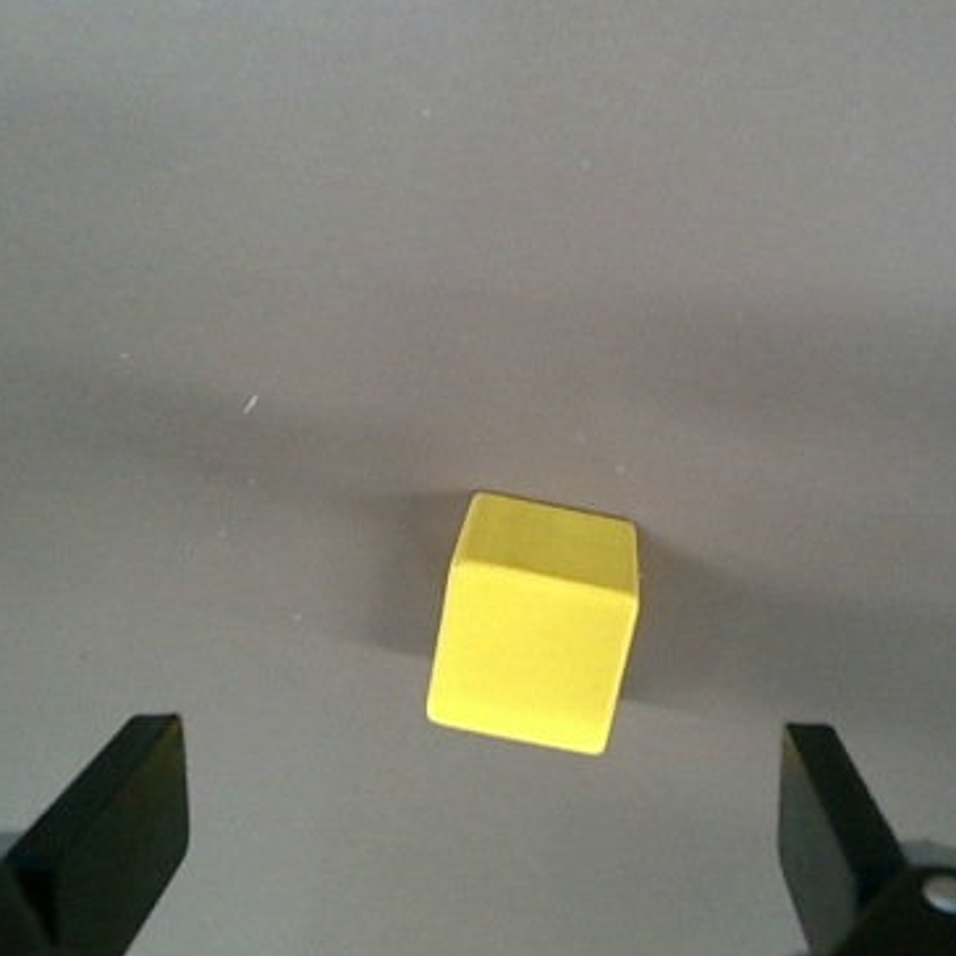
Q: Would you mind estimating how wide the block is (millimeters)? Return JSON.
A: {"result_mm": 51}
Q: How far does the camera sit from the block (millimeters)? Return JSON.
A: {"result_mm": 262}
